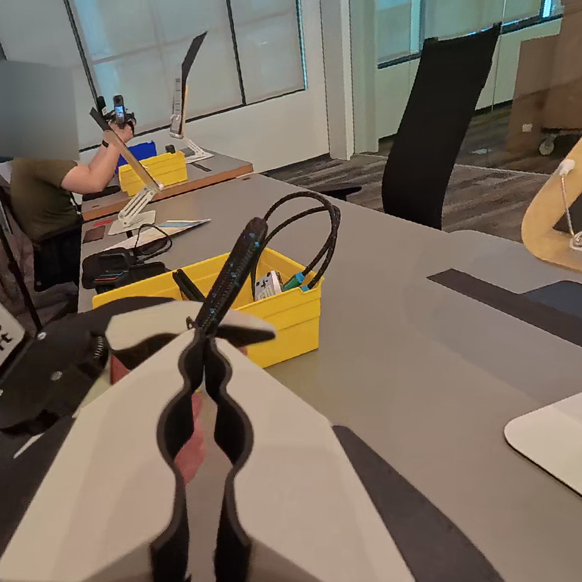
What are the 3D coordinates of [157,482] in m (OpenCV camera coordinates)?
(-0.024, 0.034, 0.071)

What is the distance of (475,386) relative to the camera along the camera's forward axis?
0.511 m

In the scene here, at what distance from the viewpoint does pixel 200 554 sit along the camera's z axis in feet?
1.084

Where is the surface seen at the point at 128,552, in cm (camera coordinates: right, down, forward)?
(-2.4, 4.0, 5.8)

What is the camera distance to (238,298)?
0.744 m

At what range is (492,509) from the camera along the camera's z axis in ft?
1.185

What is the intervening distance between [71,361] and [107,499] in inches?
6.52

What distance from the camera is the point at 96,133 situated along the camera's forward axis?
14.829 feet

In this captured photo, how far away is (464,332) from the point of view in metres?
0.614

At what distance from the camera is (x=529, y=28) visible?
18.589 feet

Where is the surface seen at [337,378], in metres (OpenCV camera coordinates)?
(0.053, 0.110, 0.552)

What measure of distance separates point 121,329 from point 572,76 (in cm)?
421.7

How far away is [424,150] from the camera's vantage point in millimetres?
1415

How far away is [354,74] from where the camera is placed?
5.398m
